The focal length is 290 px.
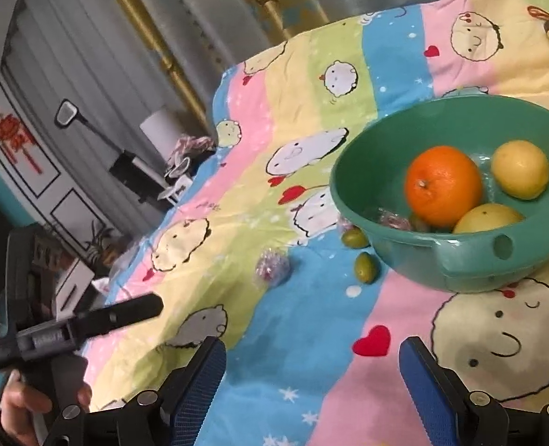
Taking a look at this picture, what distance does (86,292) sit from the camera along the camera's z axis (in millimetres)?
1854

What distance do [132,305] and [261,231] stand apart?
22.5cm

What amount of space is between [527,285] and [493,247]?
3.12 inches

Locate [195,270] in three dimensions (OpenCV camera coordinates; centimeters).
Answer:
(-11.3, 6.5, 39.8)

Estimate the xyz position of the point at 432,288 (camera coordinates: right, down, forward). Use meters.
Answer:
(0.114, 0.046, 0.182)

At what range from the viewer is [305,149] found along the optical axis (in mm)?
510

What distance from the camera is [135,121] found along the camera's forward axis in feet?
4.65

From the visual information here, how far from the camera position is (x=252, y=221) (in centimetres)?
41.1

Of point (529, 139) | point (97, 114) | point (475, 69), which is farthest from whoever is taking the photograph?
point (97, 114)

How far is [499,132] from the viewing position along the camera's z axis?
0.21 meters

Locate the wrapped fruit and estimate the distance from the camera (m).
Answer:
[272, 267], 0.269 m

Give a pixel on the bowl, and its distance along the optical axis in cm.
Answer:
(525, 253), 9.4 cm

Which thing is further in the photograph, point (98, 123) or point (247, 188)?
point (98, 123)

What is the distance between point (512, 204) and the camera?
0.19 meters

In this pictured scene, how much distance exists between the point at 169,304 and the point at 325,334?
0.26 metres

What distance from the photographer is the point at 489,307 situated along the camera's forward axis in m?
0.14

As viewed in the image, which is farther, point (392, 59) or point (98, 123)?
point (98, 123)

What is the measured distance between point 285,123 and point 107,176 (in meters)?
1.73

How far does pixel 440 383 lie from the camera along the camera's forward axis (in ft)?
0.22
